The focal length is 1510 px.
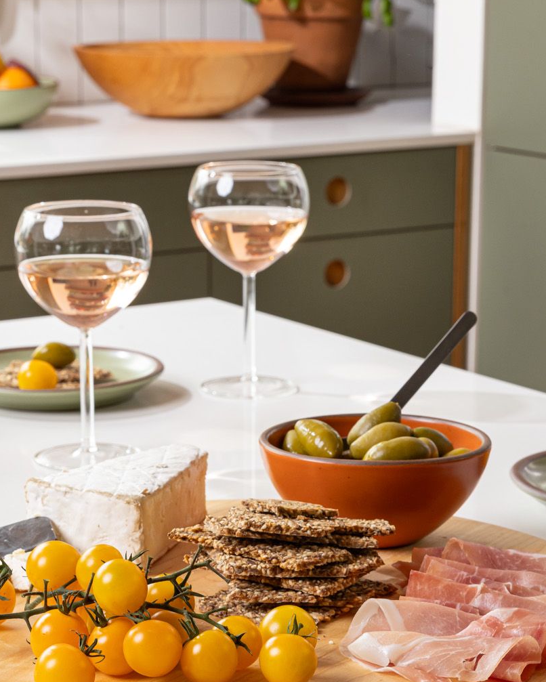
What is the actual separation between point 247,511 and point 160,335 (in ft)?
2.81

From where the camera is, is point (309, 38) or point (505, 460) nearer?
point (505, 460)

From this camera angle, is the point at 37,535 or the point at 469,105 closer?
the point at 37,535

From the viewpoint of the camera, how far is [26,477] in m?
1.22

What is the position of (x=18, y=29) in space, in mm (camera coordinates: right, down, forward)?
(-592, -726, 3503)

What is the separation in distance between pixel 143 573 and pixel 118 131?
243 cm

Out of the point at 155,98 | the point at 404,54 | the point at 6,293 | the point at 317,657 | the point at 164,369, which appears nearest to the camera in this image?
the point at 317,657

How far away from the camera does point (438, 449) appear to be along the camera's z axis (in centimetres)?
106

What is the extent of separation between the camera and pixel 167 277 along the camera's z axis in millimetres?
2886

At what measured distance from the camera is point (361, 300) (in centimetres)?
315

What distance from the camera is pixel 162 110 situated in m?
3.31

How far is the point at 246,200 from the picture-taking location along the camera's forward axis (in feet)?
4.68

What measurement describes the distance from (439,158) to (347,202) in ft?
0.78

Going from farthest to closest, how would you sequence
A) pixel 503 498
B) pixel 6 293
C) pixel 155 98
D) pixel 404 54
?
pixel 404 54
pixel 155 98
pixel 6 293
pixel 503 498

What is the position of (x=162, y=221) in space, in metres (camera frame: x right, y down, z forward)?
(-0.21, -0.23, 2.87)

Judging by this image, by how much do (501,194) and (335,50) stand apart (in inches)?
25.4

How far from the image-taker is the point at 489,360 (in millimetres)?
3210

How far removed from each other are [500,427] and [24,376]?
1.47 ft

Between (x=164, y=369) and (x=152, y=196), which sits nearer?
(x=164, y=369)

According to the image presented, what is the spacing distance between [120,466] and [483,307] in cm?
231

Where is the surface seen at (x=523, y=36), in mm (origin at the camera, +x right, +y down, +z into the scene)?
(495, -601, 3026)

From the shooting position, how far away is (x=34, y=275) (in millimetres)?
1137

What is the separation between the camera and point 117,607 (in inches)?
31.2
